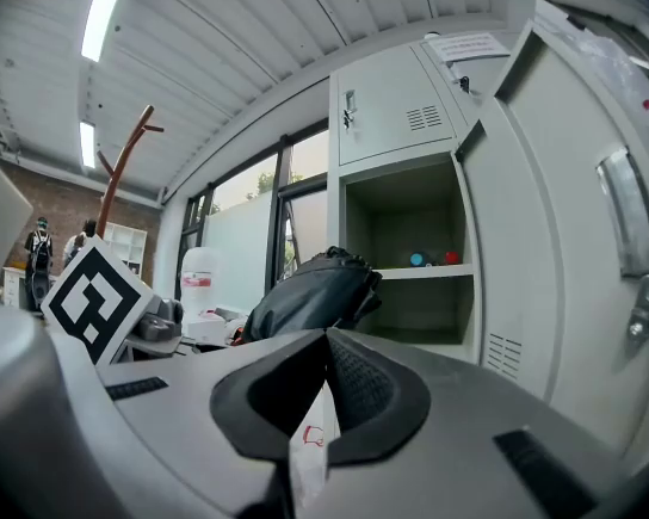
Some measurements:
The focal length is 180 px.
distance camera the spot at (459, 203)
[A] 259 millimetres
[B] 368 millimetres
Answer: [B] 368 millimetres
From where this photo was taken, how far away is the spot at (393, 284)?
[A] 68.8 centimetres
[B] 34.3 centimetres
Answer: [A] 68.8 centimetres
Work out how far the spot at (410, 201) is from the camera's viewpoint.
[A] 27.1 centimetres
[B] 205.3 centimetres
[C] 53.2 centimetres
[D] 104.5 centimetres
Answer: [C] 53.2 centimetres
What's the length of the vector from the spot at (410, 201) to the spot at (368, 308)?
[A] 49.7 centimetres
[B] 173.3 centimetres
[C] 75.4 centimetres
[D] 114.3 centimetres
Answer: [A] 49.7 centimetres
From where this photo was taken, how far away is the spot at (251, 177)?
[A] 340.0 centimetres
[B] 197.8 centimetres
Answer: [B] 197.8 centimetres
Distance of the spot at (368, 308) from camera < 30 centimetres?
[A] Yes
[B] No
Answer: [A] Yes
